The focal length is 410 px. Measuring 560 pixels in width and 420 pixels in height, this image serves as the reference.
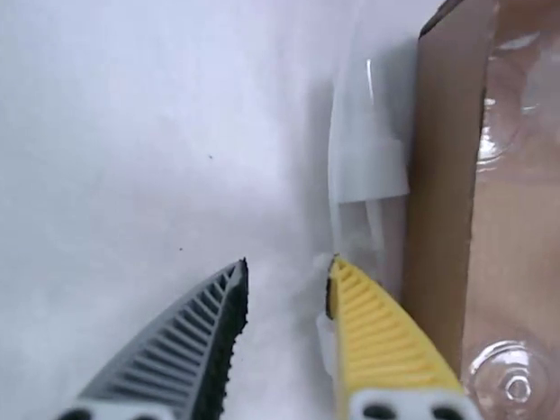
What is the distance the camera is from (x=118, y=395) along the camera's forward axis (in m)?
0.077

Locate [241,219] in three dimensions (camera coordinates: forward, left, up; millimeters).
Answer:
(143, 13, -3)

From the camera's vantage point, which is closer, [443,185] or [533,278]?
[443,185]

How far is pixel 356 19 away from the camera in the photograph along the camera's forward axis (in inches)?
5.41

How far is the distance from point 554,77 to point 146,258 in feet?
0.508

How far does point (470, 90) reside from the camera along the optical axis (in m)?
0.098

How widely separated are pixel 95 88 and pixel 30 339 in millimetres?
91

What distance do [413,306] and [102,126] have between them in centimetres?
11.8

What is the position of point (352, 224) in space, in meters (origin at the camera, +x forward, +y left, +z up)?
(0.144, -0.026, -0.005)

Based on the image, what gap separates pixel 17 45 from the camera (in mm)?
134

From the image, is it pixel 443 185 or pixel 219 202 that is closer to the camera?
pixel 443 185

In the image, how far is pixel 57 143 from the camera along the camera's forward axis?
138 millimetres

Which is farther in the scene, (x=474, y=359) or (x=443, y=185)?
(x=474, y=359)

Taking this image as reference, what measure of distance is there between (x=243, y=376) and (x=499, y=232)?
10.5 cm

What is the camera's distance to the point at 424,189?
12.5 centimetres

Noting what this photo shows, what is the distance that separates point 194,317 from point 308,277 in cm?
5.5

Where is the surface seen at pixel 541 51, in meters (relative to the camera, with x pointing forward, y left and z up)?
(0.140, -0.090, 0.054)

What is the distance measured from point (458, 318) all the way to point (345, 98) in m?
0.077

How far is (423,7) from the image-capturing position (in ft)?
0.453

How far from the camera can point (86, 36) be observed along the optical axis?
0.442ft

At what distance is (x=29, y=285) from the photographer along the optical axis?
0.466 feet
